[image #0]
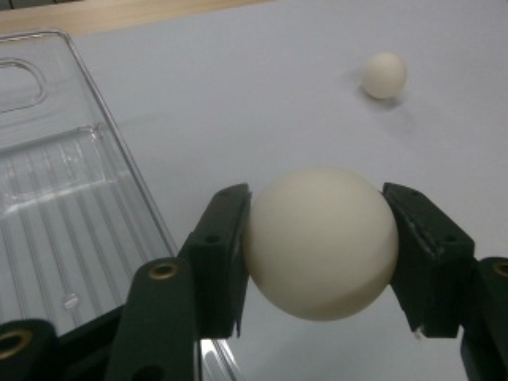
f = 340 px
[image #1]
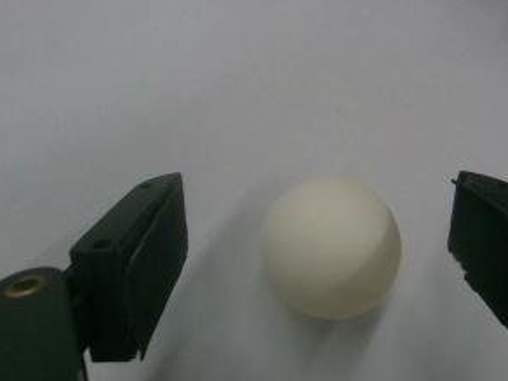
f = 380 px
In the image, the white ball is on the right.
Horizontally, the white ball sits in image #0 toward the right.
